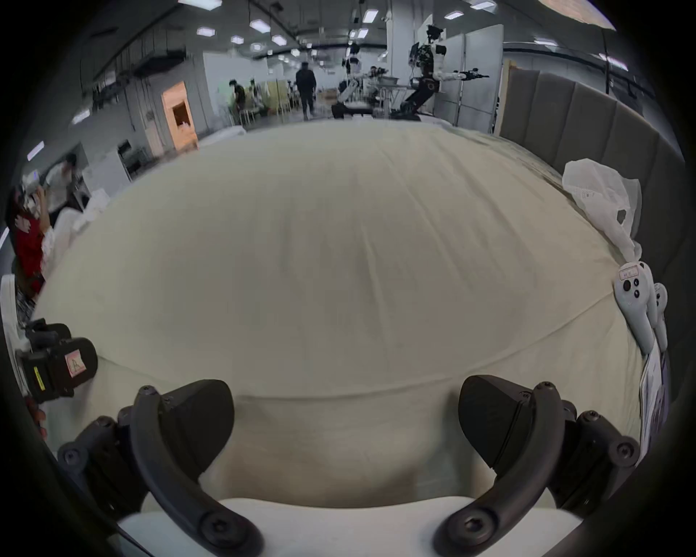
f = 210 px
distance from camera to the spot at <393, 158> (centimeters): 26.6
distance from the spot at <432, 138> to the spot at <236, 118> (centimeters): 641.7
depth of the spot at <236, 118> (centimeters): 399.3
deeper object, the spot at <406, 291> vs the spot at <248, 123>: spot at <248, 123>
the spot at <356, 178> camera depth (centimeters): 21.7
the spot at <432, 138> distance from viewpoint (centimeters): 37.3
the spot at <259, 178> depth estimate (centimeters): 23.7
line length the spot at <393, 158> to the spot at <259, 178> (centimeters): 19.2
